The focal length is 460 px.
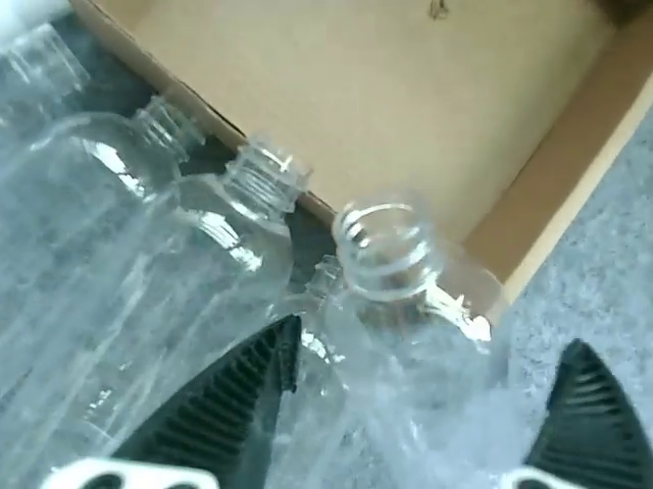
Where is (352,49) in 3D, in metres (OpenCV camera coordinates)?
(0.005, -0.071, 0.166)

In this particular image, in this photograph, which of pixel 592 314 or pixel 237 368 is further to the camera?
pixel 592 314

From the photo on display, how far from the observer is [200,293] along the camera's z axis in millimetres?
150

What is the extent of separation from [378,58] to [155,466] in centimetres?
14.6

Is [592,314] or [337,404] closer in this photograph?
[337,404]

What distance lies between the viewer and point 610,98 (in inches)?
6.04

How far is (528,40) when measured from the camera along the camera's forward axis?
179 millimetres

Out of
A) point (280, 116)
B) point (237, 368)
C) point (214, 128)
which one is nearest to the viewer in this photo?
point (237, 368)

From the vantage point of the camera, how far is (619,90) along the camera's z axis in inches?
5.98

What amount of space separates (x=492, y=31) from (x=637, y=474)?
15.7 cm

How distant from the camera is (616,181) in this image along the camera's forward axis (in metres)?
0.185

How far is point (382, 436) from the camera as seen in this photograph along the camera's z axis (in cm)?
16.1

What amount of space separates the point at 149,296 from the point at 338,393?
2.78 inches

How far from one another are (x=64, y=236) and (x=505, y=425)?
0.164 metres

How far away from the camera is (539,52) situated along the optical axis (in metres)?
0.180

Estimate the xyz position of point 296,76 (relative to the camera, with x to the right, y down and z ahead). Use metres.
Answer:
(-0.015, -0.059, 0.162)

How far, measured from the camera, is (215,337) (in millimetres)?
152
